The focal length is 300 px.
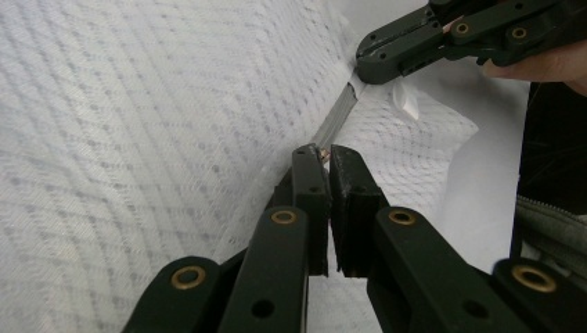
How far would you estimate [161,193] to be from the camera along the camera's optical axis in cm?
10.5

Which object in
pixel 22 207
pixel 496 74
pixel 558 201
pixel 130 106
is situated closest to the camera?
pixel 22 207

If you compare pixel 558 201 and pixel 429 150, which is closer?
pixel 429 150

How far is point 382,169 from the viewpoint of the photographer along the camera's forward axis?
157 mm

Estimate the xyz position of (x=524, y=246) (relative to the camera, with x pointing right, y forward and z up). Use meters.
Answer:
(0.262, 0.339, -0.090)

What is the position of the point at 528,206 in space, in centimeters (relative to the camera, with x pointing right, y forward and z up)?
(25.4, 32.3, -4.2)

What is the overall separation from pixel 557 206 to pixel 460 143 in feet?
0.717

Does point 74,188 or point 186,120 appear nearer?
point 74,188

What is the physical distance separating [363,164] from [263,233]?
1.70 inches

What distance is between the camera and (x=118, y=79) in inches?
4.26

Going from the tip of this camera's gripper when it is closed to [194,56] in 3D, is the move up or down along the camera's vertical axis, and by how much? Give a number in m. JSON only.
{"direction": "up", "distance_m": 0.047}

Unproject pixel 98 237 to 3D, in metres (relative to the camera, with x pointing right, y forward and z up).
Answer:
(-0.061, 0.094, -0.022)

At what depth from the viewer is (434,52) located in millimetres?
146

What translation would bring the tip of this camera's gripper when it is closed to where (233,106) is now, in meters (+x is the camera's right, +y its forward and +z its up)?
(-0.035, 0.014, 0.027)

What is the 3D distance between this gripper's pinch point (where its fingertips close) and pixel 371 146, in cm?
5.5

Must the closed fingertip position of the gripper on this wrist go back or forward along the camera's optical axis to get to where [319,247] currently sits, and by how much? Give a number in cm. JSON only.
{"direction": "back", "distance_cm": 2.9}

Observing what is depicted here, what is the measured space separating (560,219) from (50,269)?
39.8 cm

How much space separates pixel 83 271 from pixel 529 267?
0.116 m

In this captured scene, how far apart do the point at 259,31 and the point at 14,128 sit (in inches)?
3.89

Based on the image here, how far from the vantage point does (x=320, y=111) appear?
0.482 ft

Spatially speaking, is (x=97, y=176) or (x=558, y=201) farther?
(x=558, y=201)

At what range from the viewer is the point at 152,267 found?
0.099 m

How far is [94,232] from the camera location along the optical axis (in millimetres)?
94

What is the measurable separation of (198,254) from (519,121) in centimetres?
27.1

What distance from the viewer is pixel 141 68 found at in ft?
0.370

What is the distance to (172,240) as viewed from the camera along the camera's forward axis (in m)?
0.104

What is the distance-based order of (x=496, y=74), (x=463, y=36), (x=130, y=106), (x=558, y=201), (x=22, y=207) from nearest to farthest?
(x=22, y=207) → (x=130, y=106) → (x=463, y=36) → (x=496, y=74) → (x=558, y=201)
